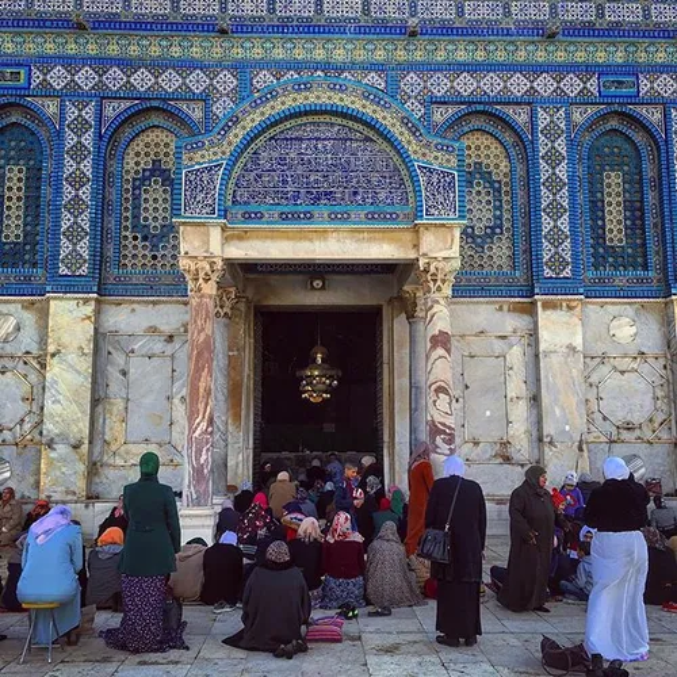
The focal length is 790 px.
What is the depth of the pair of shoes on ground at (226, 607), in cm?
818.0
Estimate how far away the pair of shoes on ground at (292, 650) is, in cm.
639.5
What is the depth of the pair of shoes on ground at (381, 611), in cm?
783.6
